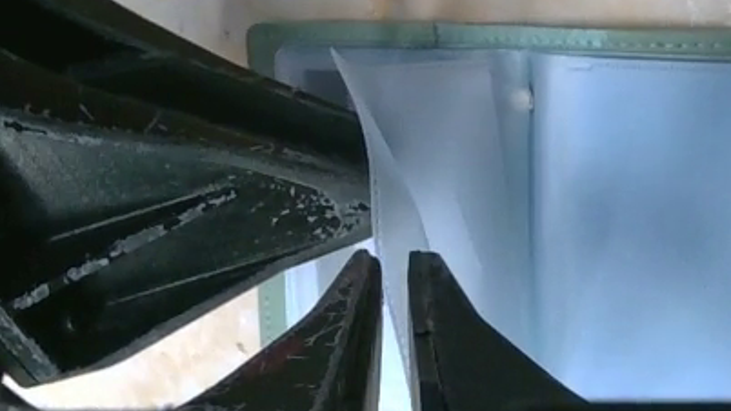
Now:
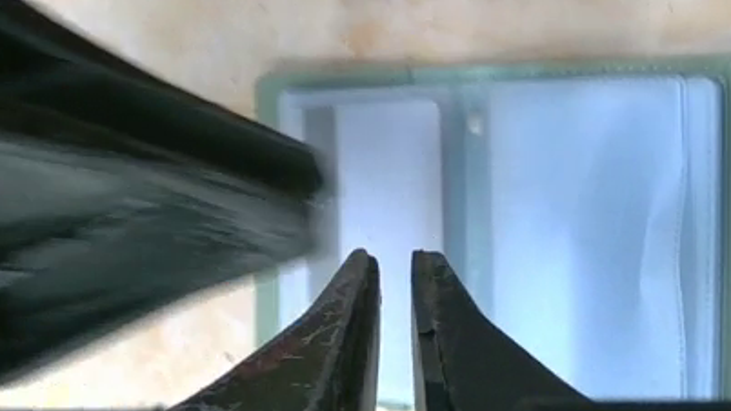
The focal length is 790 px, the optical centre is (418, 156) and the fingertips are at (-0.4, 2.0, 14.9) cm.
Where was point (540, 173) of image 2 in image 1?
[611, 170]
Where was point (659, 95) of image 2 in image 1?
out of view
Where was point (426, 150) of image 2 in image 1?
[473, 131]
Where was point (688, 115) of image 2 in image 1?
out of view
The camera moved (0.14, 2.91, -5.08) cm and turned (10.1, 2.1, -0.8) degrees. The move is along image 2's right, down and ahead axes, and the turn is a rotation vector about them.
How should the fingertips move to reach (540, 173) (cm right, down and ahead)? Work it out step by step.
Same point in image 1: (611, 170)
Lens distortion: small
With the camera's turn undone = (611, 170) rotated by (-10.1, -2.1, 0.8) degrees = (583, 313)
Disparity in y = 313 - 173 = 140 px
Pixels from centre = 313 - 156 = 157 px
Depth = (focal length · move down - pixels from centre · move ahead) / disparity = (790 · 2.91 - 157 · (-5.08)) / 140 = (2298.9 - (-797.56)) / 140 = 3096.46 / 140 = 22.1 cm
Right of the camera = (x - centre x) · depth / focal length = (540 - 418) · 22.1 / 790 = 3.4 cm
Down from the camera = (y - centre y) · depth / focal length = (173 - 156) · 22.1 / 790 = 0.5 cm
Offset = (right, down, depth) - fingertips = (3.4, 0.5, 22.1) - (-0.4, 2.0, 14.9) = (3.8, -1.5, 7.2) cm
Between the fingers? no
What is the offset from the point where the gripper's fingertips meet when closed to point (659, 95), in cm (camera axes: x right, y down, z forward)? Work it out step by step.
Same point in image 1: out of view, so can't triangulate
Depth ≈ 19.6 cm
Right of the camera = (x - centre x) · depth / focal length = (659 - 418) · 19.6 / 790 = 6.0 cm
Down from the camera = (y - centre y) · depth / focal length = (95 - 156) · 19.6 / 790 = -1.5 cm
Offset = (right, down, depth) - fingertips = (6.0, -1.5, 19.6) - (-0.4, 2.0, 14.9) = (6.4, -3.5, 4.7) cm
Between the fingers? no
